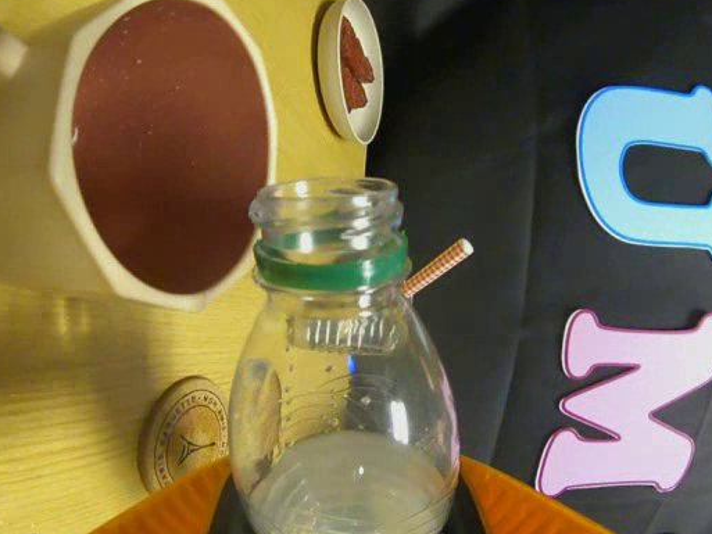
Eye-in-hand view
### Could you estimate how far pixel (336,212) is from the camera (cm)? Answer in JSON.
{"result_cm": 8.0}

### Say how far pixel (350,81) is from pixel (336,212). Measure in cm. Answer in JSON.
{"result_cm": 50.5}

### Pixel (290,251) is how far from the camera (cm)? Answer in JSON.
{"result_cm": 8.2}

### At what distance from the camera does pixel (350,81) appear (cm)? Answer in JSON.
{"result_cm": 51.8}

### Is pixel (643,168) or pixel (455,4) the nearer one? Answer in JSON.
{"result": "pixel (643,168)"}

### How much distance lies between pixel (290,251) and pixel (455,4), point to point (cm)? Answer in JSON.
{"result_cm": 84.7}

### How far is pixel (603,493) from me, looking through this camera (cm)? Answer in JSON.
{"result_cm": 58.8}

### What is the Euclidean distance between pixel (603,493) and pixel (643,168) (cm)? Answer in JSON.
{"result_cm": 61.1}

